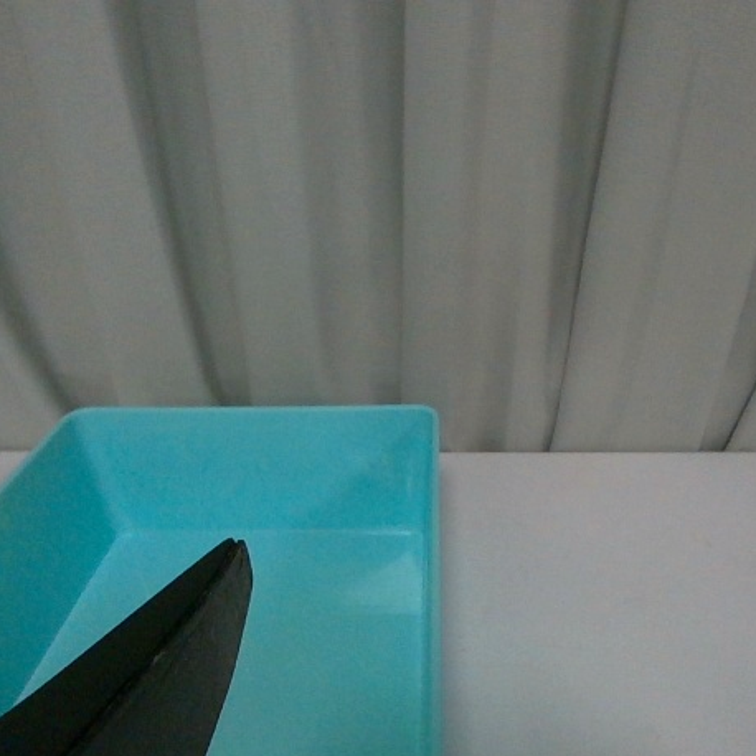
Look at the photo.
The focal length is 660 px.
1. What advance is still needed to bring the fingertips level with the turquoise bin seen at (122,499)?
Around 28.7 cm to go.
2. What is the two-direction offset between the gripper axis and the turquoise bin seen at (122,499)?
It's 23.5 cm left and 21.7 cm down.
